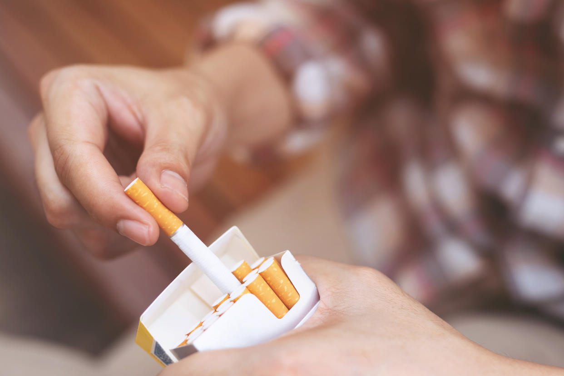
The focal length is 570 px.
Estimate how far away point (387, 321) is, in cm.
21.7
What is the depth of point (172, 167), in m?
0.238
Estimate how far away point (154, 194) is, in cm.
23.0
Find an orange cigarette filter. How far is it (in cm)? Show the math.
Location: (153, 206)
Edges: (130, 184), (177, 229)
Span in the image = √((177 - 130)² + (229 - 184)²) = 65 px
Physical span ≈ 2.6 cm
Distance from the camera = focal length · physical span / span in the image = 570 · 2.6 / 65 = 22.8 cm
